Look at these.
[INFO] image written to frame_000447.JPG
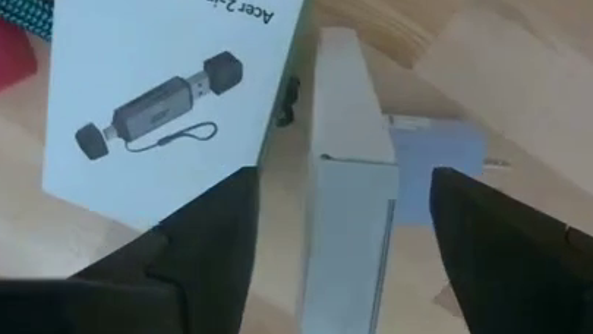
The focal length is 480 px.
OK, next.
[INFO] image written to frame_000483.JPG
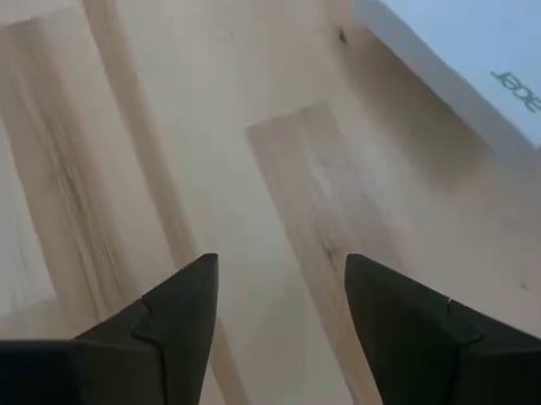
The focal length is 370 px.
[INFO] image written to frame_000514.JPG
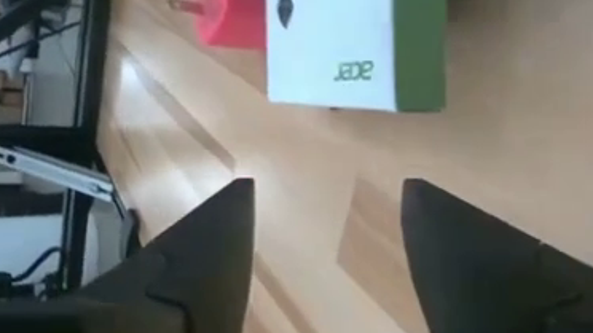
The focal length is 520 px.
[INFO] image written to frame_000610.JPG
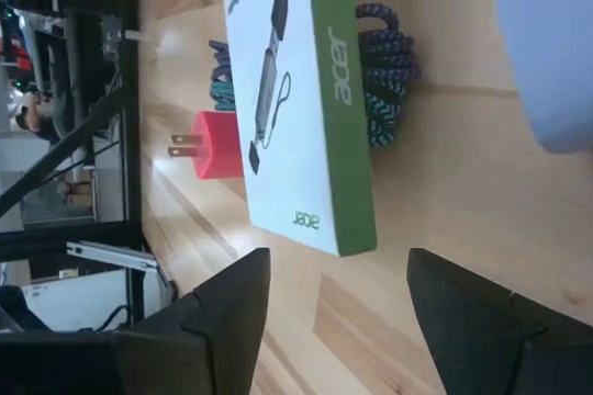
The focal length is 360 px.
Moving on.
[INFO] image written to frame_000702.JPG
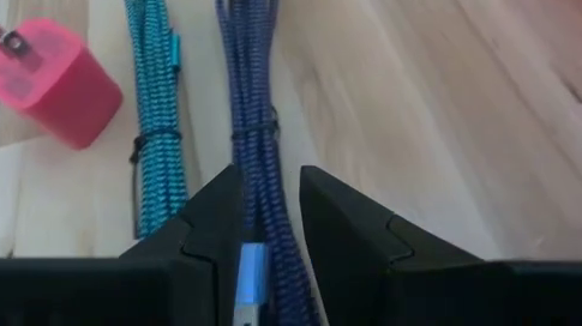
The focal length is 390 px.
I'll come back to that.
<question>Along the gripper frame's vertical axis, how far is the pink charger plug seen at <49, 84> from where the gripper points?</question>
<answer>Up by 19mm.</answer>
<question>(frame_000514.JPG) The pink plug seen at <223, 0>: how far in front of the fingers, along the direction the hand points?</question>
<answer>~123mm.</answer>
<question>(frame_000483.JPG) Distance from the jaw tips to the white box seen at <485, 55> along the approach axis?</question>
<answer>~36mm.</answer>
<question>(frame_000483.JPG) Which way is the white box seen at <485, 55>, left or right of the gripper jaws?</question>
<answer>Right.</answer>
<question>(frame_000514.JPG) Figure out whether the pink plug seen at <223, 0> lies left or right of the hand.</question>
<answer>Left.</answer>
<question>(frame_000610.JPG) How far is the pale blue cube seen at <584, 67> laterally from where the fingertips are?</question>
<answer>Right by 40mm.</answer>
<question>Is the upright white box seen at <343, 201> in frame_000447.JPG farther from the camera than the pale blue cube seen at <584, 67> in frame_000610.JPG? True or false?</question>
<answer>True.</answer>
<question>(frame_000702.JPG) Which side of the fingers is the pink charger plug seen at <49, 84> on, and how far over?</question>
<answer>Left by 73mm.</answer>
